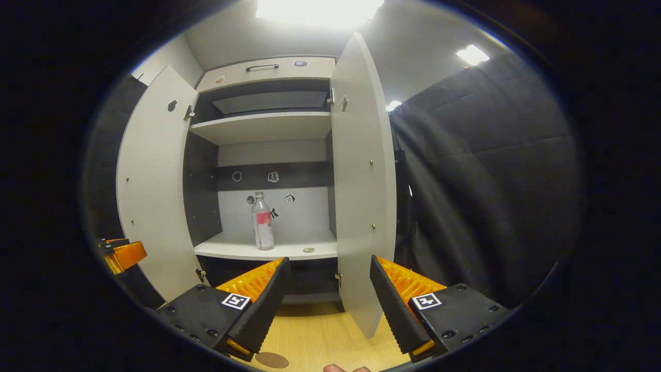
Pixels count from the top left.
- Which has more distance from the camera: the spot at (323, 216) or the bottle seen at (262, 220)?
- The spot at (323, 216).
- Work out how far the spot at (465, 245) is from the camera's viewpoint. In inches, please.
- 27.1 in.
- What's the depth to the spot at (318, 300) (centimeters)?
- 53.9 cm.
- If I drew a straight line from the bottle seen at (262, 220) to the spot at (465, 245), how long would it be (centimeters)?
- 106.5 cm.
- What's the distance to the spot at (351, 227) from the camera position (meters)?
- 0.345 m.
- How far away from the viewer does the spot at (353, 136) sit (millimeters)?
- 294 mm.
